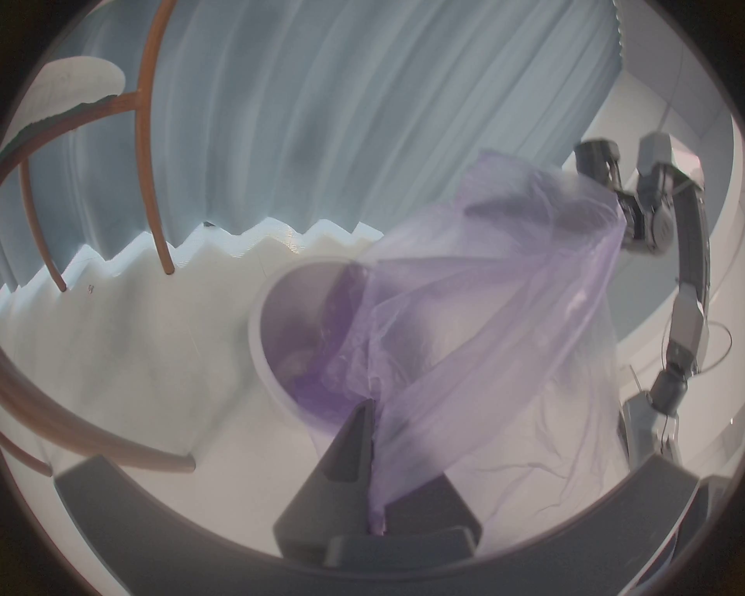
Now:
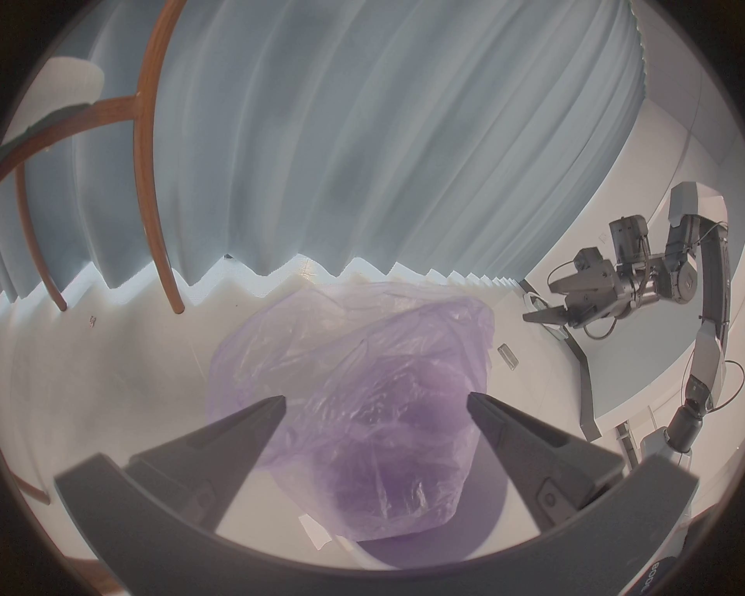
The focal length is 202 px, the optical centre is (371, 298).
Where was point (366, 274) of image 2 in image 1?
[334, 235]
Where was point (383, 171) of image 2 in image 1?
[334, 135]
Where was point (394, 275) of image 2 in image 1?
[360, 235]
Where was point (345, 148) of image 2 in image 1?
[302, 119]
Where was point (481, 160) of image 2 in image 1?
[433, 122]
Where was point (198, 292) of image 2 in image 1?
[182, 256]
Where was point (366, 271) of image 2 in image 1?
[333, 232]
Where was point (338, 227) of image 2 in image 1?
[300, 188]
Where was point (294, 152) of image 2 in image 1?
[256, 126]
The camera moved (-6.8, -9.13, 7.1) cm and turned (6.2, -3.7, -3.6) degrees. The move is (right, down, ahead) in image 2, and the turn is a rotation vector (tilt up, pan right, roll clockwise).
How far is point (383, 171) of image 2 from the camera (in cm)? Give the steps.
Match in image 1: (334, 135)
Lens distortion: too large to triangulate
Depth by eye ≈ 39.8 cm
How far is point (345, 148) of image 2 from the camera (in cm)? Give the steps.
Match in image 1: (302, 119)
Lens distortion: too large to triangulate
Depth by eye ≈ 39.7 cm
